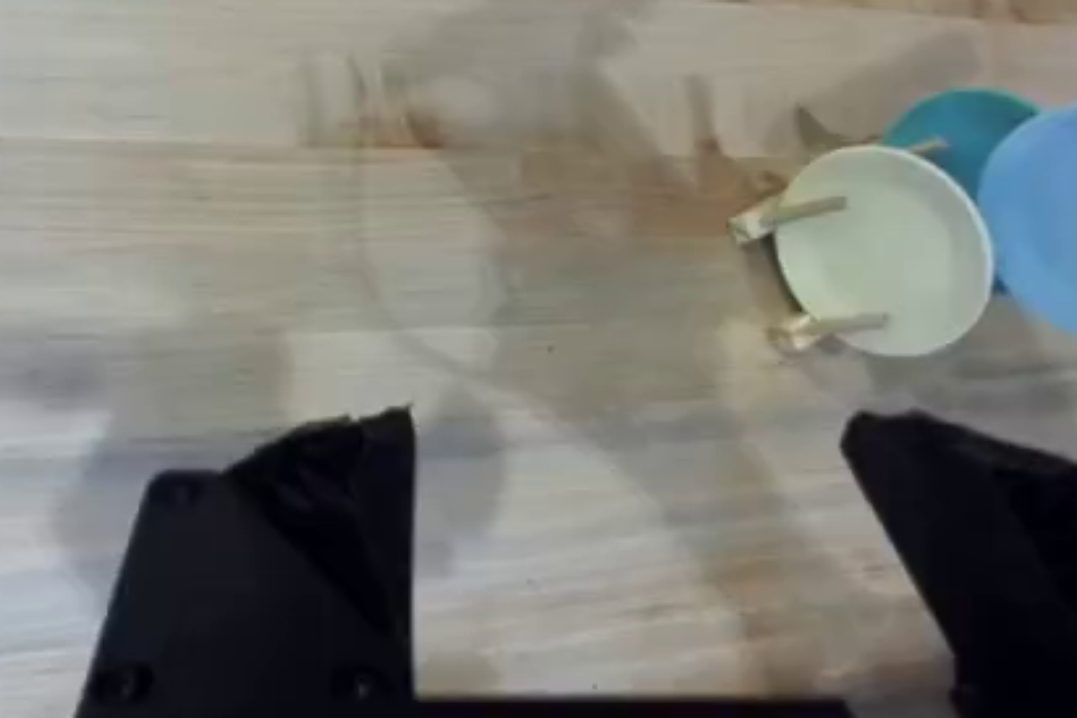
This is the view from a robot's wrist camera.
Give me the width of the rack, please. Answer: Around 11.3 centimetres
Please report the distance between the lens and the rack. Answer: Around 53.9 centimetres
